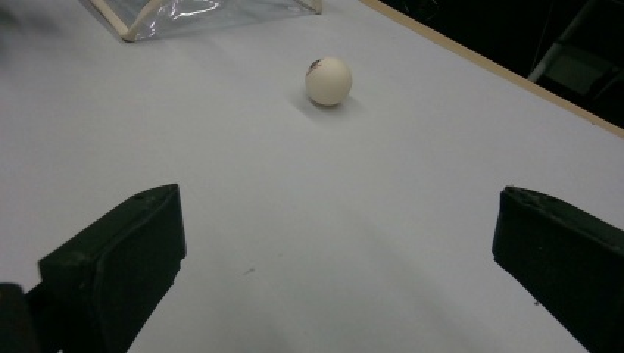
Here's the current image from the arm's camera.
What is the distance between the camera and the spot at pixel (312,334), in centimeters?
15
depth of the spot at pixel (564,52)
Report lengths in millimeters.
1246
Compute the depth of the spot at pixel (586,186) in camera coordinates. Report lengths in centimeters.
26
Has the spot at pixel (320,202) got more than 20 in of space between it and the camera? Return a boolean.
False
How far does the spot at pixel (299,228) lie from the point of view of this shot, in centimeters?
19
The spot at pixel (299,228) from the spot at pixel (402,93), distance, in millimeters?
195
